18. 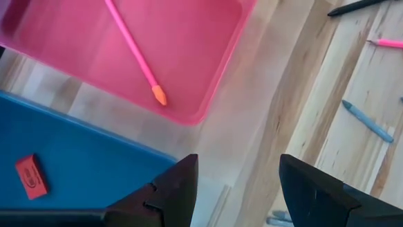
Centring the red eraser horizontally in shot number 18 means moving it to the right.
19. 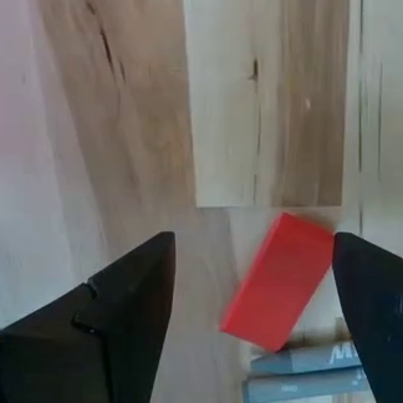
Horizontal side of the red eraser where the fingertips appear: left
